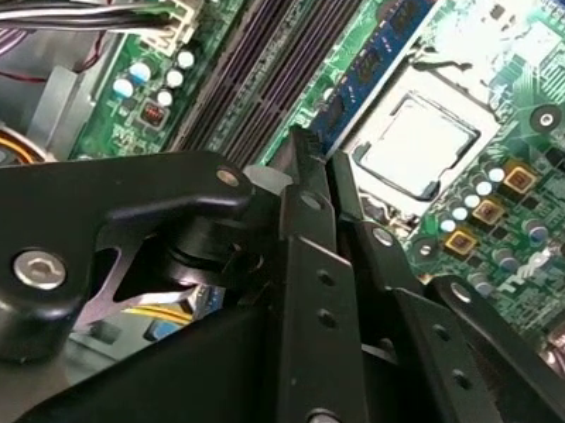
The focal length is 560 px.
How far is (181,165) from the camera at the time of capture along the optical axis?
11.3cm

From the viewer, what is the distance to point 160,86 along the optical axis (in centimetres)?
21.2

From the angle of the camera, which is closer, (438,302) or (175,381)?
(175,381)

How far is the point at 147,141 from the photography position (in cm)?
23.1

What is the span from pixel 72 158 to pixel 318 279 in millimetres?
176

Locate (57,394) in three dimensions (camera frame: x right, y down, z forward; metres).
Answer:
(-0.027, 0.022, 0.066)

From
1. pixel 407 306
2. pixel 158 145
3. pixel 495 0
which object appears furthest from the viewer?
pixel 158 145

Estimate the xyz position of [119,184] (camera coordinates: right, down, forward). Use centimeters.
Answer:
(-2.9, -0.5, 9.8)

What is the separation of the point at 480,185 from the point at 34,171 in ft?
0.607

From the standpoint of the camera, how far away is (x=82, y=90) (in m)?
0.230

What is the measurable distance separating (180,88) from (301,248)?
5.13 inches

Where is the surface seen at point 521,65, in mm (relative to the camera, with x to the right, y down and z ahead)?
(90, -55, 210)

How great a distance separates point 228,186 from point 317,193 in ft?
0.091

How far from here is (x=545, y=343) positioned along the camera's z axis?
0.280 meters

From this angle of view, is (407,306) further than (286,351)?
Yes

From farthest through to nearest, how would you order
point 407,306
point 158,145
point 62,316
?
point 158,145 → point 407,306 → point 62,316

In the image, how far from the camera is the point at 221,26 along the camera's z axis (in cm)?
20.4

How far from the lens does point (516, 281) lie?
263 millimetres

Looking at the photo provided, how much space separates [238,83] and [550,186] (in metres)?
0.137

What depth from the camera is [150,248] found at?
0.112 meters

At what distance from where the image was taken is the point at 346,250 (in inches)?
5.05

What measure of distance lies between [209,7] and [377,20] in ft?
0.202

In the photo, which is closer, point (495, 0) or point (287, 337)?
point (287, 337)
